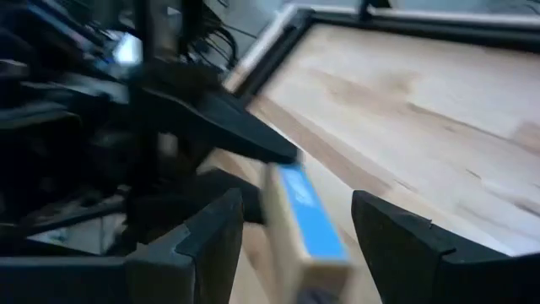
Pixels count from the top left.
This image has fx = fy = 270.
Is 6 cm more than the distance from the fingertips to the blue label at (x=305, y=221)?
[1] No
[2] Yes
[2]
